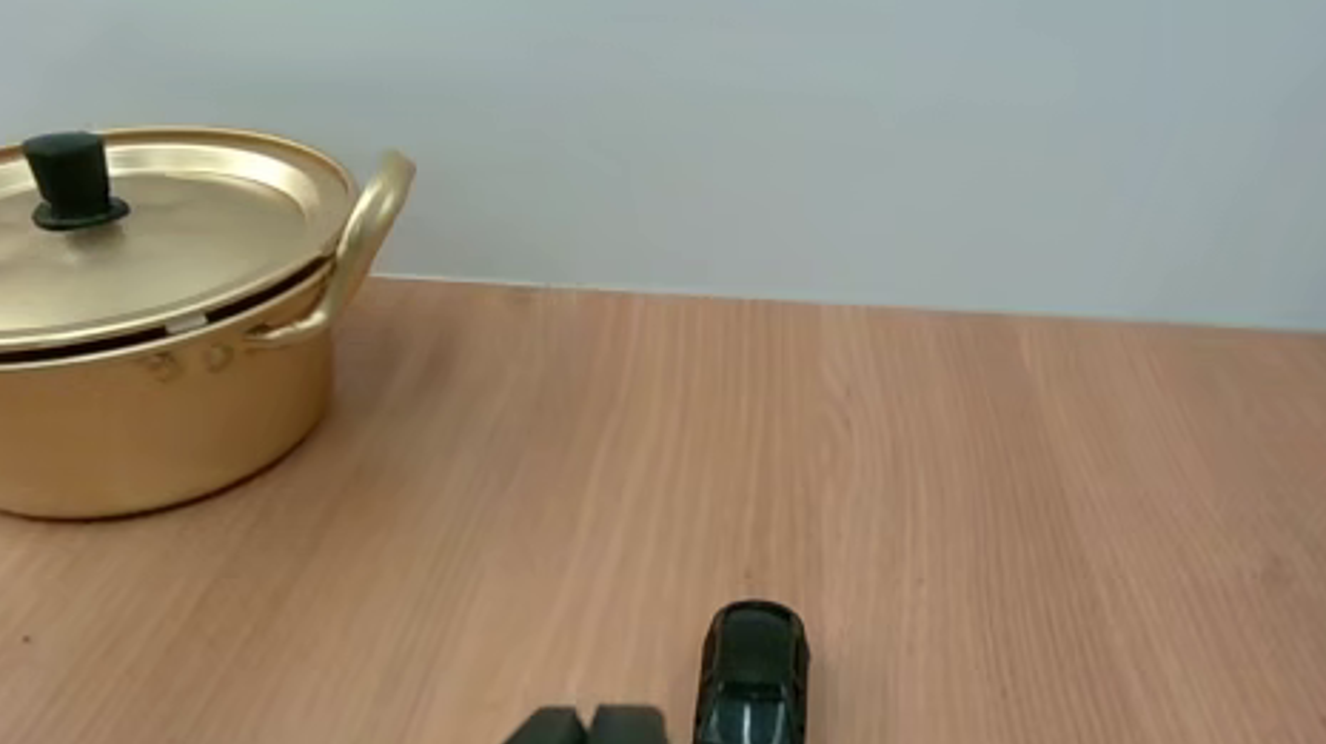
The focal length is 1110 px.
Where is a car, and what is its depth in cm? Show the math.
Pixel: (748, 719)
Edge pixels: (697, 720), (805, 725)
Size in the image = √((805 - 697)² + (725 - 720)²) = 108 px
Physical size ≈ 2.6 cm
Distance from the camera = focal length × physical size / size in the image = 1110 × 2.6 / 108 = 26.7 cm
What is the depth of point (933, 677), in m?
0.30
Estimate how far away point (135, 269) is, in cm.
32.5
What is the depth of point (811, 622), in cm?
31.6
